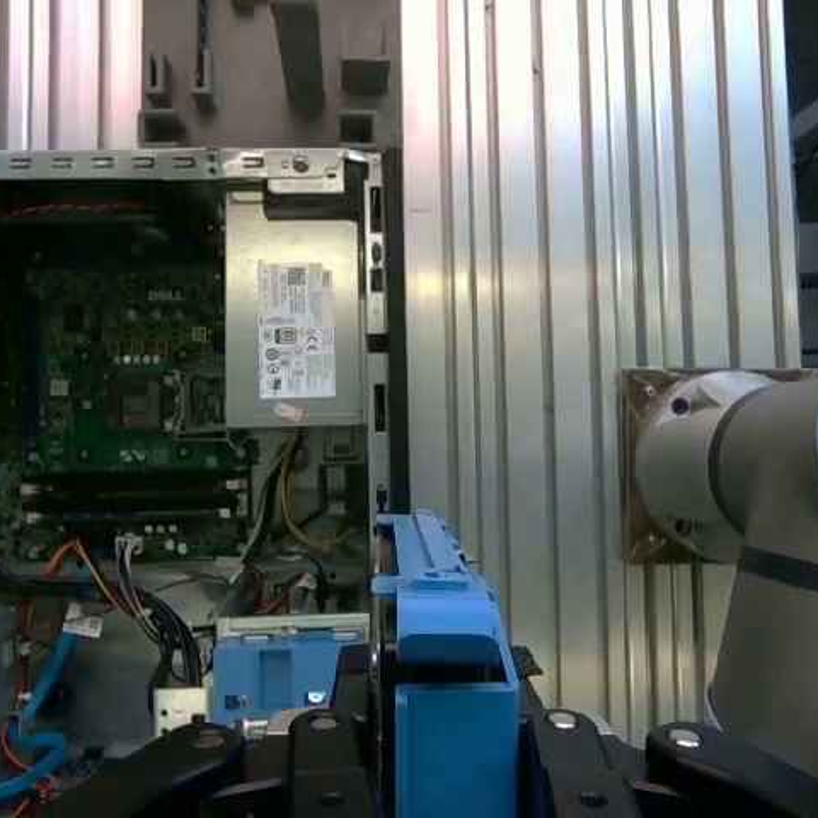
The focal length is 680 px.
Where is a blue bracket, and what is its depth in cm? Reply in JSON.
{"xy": [455, 728], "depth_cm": 11.4}
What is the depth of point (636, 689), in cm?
54.6
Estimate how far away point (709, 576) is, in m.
0.552
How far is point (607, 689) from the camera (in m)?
0.545
